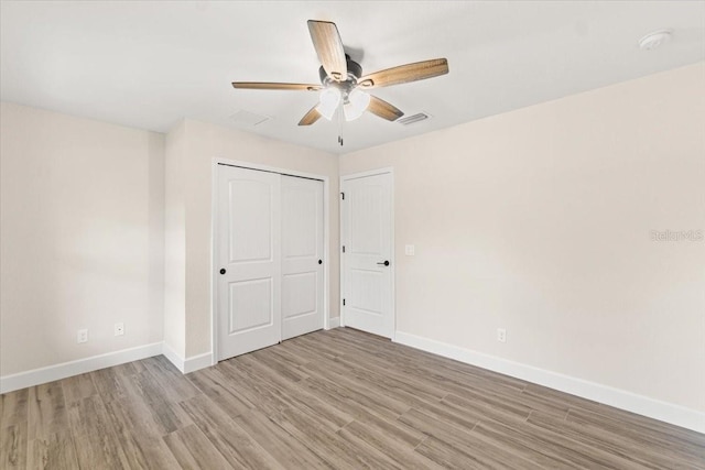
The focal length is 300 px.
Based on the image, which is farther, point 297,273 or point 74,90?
point 297,273

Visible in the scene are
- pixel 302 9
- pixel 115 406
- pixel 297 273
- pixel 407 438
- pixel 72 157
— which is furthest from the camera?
pixel 297 273

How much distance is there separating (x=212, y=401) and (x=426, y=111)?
317 cm

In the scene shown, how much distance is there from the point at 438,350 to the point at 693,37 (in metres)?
3.11

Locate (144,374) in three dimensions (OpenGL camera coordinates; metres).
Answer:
(-2.01, -1.35, -2.92)

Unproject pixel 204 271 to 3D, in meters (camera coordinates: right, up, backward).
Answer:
(-1.52, -0.37, -3.10)

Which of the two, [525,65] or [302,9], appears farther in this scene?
[525,65]

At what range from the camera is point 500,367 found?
292 cm

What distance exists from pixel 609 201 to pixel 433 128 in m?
1.75

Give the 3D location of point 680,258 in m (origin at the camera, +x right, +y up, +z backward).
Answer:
(2.31, -0.16, -2.13)

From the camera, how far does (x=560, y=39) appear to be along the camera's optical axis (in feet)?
5.96

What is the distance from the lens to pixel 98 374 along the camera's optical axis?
2.91 m

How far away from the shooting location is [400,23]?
5.50ft

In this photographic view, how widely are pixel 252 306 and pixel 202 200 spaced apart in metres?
1.30

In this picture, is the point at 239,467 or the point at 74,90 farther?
the point at 74,90

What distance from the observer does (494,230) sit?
9.81 feet

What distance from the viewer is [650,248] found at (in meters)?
2.23

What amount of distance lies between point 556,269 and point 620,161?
0.96 metres

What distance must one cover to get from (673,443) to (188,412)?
132 inches

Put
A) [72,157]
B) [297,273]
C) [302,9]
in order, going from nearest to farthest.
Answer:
[302,9] → [72,157] → [297,273]

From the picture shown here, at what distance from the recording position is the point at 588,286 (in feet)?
8.09

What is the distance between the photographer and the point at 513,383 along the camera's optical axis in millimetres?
2727

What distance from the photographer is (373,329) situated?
13.2 ft
